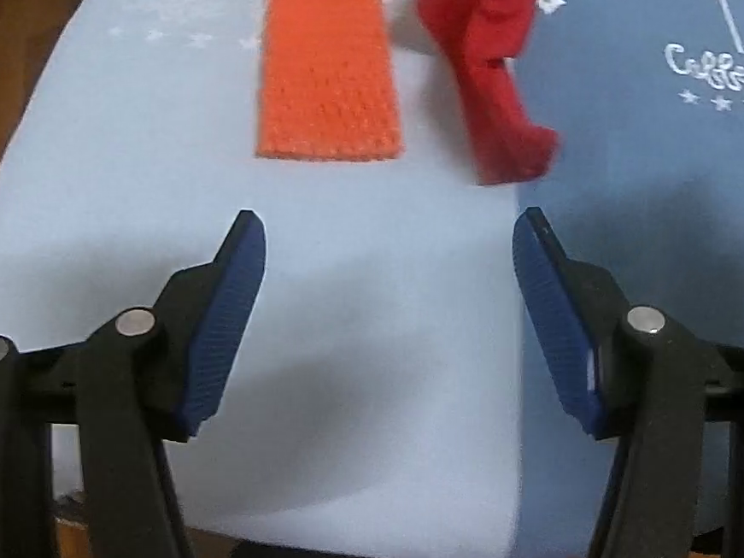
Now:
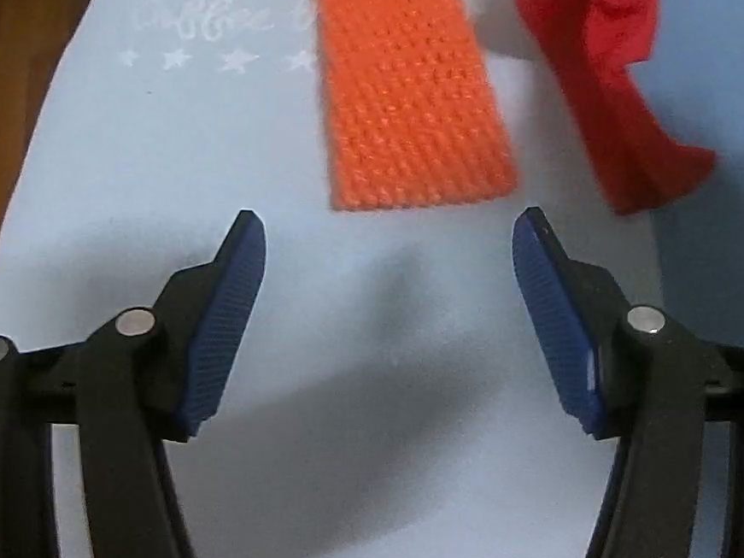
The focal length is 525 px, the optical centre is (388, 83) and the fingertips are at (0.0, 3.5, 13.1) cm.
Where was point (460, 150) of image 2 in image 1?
[357, 118]
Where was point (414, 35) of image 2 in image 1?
[337, 28]
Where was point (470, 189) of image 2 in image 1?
[360, 149]
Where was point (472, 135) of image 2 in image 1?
[369, 108]
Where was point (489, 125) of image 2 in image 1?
[384, 101]
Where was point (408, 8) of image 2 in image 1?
[336, 7]
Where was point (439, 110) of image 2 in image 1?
[347, 87]
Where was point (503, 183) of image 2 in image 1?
[388, 147]
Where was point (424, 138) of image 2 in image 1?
[332, 107]
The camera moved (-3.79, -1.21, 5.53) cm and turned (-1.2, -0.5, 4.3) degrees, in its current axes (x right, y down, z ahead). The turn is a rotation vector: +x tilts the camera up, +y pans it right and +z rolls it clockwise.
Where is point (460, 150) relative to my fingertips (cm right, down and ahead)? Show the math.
In image 1: (357, 118)
Lens distortion: small
With the camera's turn undone = (357, 118) rotated by (1.2, 0.5, -4.3) degrees = (364, 109)
Parallax in x = 364 − 460 = -96 px
Pixels from centre = 364 − 388 = -24 px
Depth = (focal length × move right − pixels from centre × move ahead) ÷ parallax = (525 × (-3.79) − (-24) × 5.53) ÷ (-96) = (-1989.75 − (-132.72)) ÷ (-96) = -1857.03 ÷ (-96) = 19.3 cm
Right of the camera = (x − centre x) × depth ÷ focal length = (460 − 388) × 19.3 ÷ 525 = 2.6 cm
Down from the camera = (y − centre y) × depth ÷ focal length = (150 − 83) × 19.3 ÷ 525 = 2.5 cm
Offset = (right, down, depth) − fingertips = (2.6, 2.5, 19.3) − (0.0, 3.5, 13.1) = (2.6, -1.0, 6.2) cm
Between the fingers? no
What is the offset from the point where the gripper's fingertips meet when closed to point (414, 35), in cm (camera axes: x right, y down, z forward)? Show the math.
In image 1: (337, 28)
Lens distortion: small
With the camera's turn undone = (337, 28) rotated by (1.2, 0.5, -4.3) degrees = (337, 21)
Parallax in x = 337 − 414 = -77 px
Pixels from centre = 337 − 388 = -51 px
Depth = (focal length × move right − pixels from centre × move ahead) ÷ parallax = (525 × (-3.79) − (-51) × 5.53) ÷ (-77) = (-1989.75 − (-282.03)) ÷ (-77) = -1707.72 ÷ (-77) = 22.2 cm
Right of the camera = (x − centre x) × depth ÷ focal length = (414 − 388) × 22.2 ÷ 525 = 1.1 cm
Down from the camera = (y − centre y) × depth ÷ focal length = (35 − 83) × 22.2 ÷ 525 = -2.0 cm
Offset = (right, down, depth) − fingertips = (1.1, -2.0, 22.2) − (0.0, 3.5, 13.1) = (1.1, -5.5, 9.1) cm
Between the fingers? no
